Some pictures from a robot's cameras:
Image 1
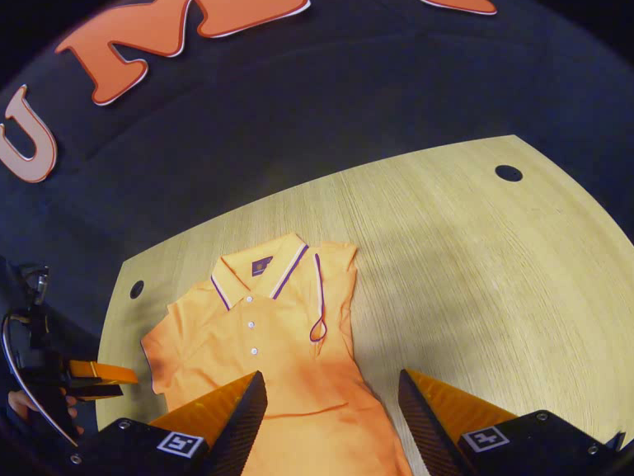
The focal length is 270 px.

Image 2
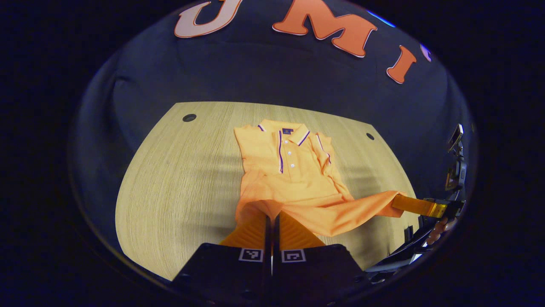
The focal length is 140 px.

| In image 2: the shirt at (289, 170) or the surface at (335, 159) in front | The shirt at (289, 170). |
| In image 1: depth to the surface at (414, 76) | 33.3 centimetres. |
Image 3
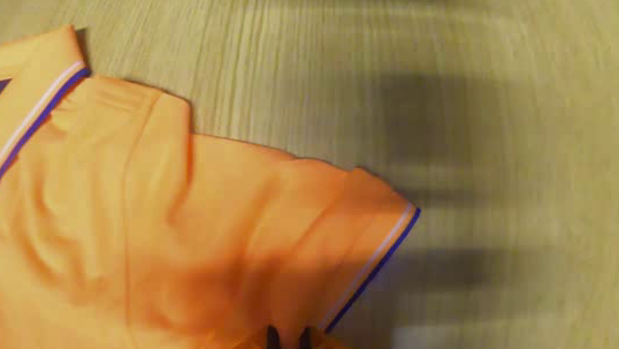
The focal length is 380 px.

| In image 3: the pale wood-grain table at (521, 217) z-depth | 14.6 centimetres. |
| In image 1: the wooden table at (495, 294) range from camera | 26.8 centimetres. |
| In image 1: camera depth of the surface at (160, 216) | 53.6 centimetres. |
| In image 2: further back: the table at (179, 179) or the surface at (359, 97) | The surface at (359, 97). |
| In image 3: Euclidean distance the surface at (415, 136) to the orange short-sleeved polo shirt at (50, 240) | 18.2 centimetres. |
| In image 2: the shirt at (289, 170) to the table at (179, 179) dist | 28.2 centimetres. |
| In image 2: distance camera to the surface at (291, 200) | 28.7 centimetres. |
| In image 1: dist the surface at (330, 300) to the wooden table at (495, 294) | 21.5 centimetres. |
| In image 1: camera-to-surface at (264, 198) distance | 56.0 centimetres. |
